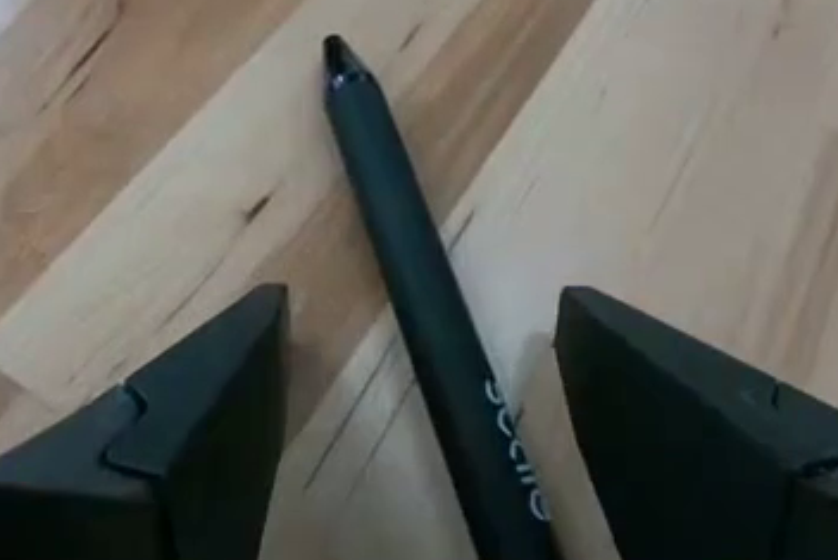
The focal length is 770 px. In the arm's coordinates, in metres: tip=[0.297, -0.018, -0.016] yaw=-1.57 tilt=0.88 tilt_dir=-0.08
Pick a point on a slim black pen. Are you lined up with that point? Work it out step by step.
Slim black pen: at (420, 268)
Going straight down, the gripper lands at: (435, 326)
Gap right in the image ~ -0.002 m
Gap up in the image ~ 0.008 m
Image right, in the arm's axes = (cos(yaw), sin(yaw)) = (cos(-1.57), sin(-1.57)) = (0.001, -1.000)
Image up, in the arm's axes = (-sin(yaw), cos(yaw)) = (1.000, 0.001)
Move = gap right * image right + gap up * image up = -0.002 * (0.001, -1.000) + 0.008 * (1.000, 0.001) = (0.008, 0.002) m
New position = tip + move = (0.297, -0.018) + (0.008, 0.002) = (0.305, -0.016) m
Length of the move = sqrt(0.008**2 + 0.002**2) = 0.008 m
Lined up (within 0.02 m)? 0.008 < 0.02, so yes
